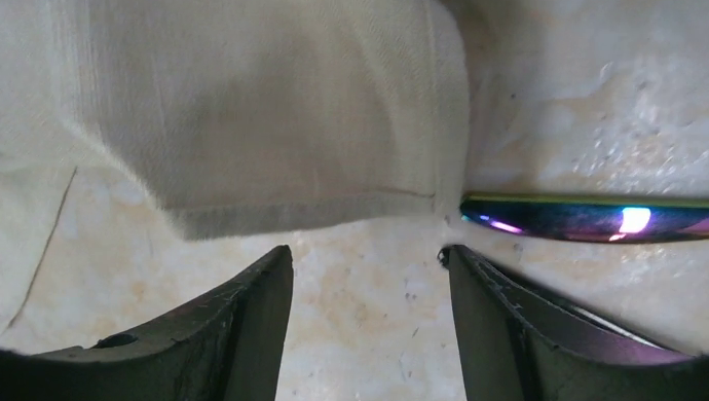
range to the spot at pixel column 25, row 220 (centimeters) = 27.7
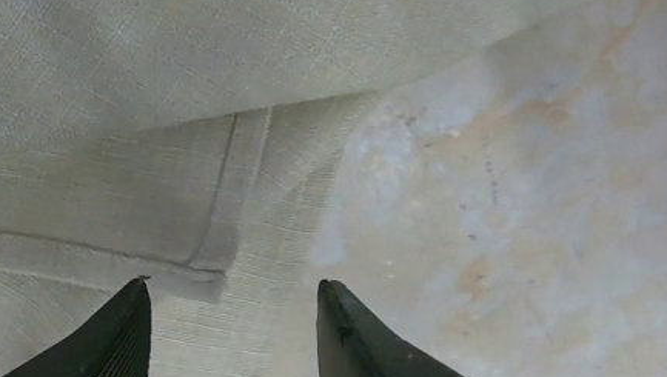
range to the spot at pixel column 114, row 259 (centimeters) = 18.8
